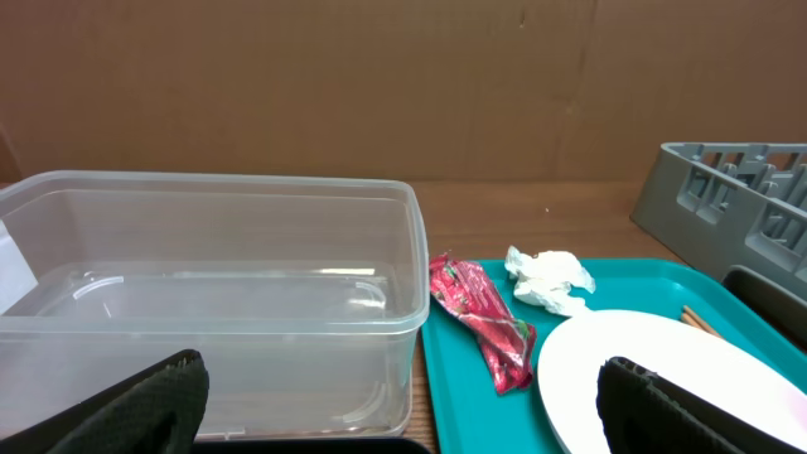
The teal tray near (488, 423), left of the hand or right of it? Right
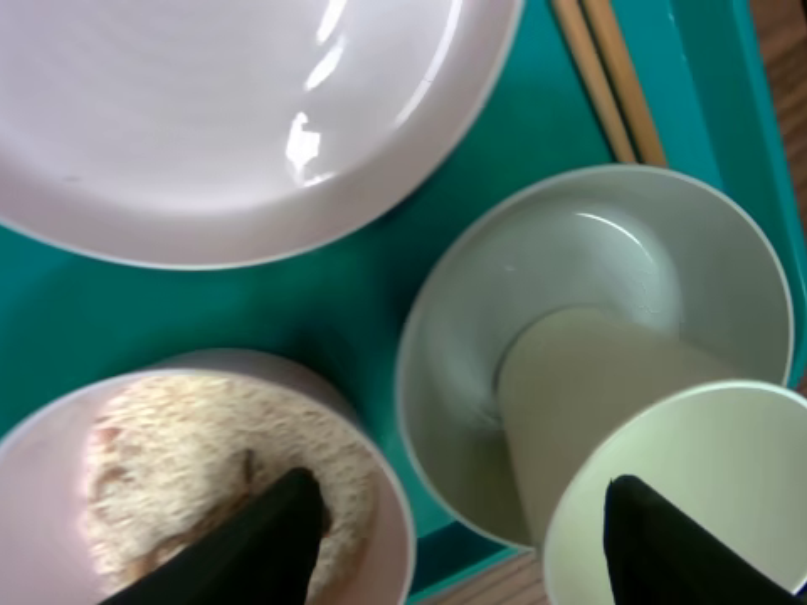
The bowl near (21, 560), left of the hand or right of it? Left
